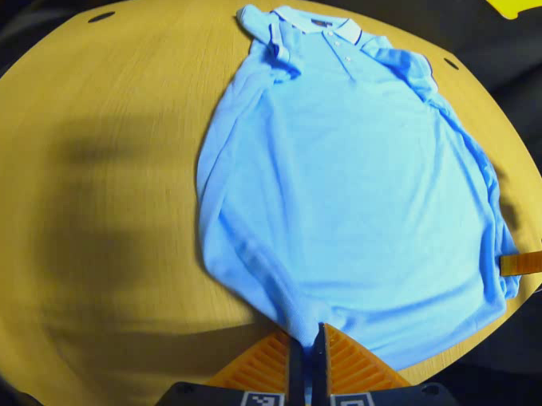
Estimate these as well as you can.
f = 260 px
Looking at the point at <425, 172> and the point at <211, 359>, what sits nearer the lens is the point at <211, 359>.
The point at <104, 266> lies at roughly 12.9 centimeters from the camera.
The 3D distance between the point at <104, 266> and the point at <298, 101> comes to 21.4 centimeters.
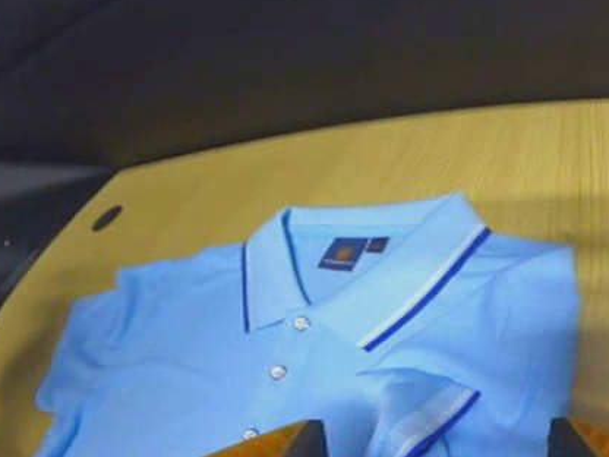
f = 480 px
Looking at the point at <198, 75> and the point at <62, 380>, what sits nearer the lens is the point at <62, 380>.
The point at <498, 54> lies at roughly 35.7 centimeters from the camera.
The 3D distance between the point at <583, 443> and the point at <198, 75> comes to 49.6 centimeters.
